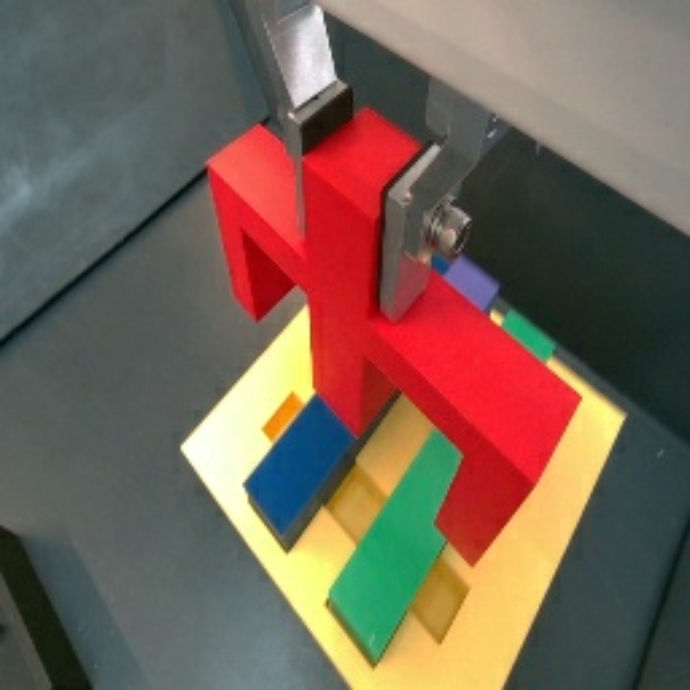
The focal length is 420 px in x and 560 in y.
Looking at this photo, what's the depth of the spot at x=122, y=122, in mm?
Depth: 458 mm.
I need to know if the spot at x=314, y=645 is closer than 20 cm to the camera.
No
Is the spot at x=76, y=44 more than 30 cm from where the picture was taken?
Yes
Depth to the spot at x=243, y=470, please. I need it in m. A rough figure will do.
It's about 0.29 m away.
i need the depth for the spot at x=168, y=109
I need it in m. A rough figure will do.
The spot at x=168, y=109 sits about 0.48 m away.
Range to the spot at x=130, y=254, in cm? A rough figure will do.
About 46 cm from the camera.
